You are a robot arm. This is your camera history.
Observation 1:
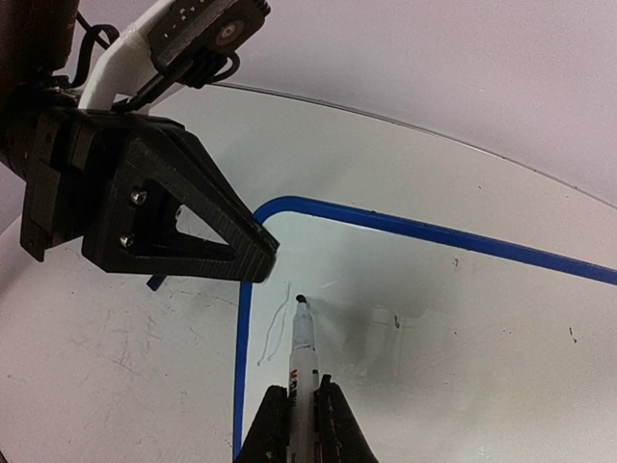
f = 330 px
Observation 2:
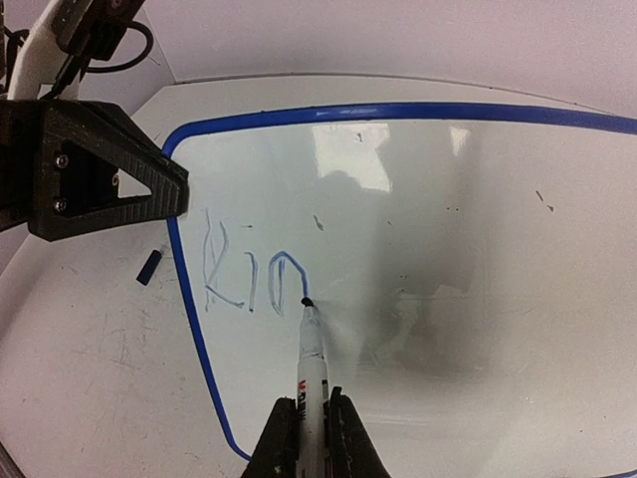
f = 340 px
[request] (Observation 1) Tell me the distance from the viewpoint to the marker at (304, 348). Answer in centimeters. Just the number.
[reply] 11.3
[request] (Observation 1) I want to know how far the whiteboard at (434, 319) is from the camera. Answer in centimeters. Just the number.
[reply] 13.2
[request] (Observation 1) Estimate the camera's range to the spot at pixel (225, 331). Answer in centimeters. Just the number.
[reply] 30.4
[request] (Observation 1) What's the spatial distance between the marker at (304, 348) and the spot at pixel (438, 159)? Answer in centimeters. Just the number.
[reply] 44.4
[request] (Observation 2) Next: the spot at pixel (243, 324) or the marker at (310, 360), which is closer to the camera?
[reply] marker at (310, 360)
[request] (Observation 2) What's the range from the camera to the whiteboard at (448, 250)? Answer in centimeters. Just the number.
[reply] 12.6
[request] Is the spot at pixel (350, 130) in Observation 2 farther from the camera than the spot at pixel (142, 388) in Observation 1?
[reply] No.
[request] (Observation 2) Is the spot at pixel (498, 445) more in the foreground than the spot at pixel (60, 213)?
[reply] No.
